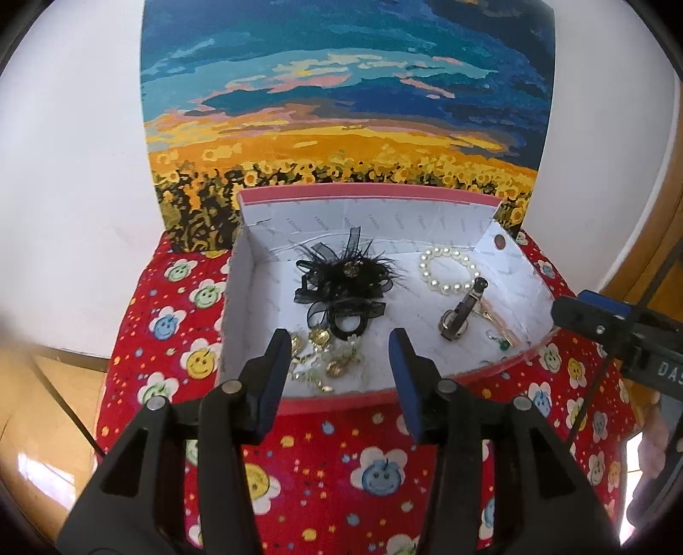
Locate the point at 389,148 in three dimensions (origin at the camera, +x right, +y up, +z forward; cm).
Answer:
(5.4, 12.7, 24.4)

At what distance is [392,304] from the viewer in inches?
9.40

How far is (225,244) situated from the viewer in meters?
0.286

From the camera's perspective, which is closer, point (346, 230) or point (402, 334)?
point (402, 334)

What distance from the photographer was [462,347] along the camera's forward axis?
208mm

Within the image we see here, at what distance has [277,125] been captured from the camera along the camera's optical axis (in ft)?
0.709

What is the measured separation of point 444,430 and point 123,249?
469mm

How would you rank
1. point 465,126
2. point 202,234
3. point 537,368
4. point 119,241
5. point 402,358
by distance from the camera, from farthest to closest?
point 119,241
point 202,234
point 465,126
point 537,368
point 402,358

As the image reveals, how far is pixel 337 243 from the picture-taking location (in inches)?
10.92

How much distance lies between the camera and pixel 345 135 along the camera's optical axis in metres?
0.232

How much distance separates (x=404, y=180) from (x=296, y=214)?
0.407 feet

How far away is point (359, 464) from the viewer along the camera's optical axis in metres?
0.142

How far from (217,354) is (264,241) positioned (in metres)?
0.121

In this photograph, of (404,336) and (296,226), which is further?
(296,226)

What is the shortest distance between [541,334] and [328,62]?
0.325 meters

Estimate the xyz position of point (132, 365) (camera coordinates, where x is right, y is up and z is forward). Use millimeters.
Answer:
(-183, -84, 171)

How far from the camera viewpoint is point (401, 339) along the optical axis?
0.348 ft

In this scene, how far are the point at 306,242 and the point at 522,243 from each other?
33.4cm

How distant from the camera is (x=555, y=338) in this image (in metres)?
0.211

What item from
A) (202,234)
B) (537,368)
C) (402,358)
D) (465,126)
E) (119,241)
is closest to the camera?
(402,358)

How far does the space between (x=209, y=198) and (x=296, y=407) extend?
0.730 ft

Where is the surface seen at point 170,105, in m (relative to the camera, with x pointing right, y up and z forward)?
(-0.164, 0.164, 0.178)

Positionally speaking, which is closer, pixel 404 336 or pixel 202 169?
pixel 404 336
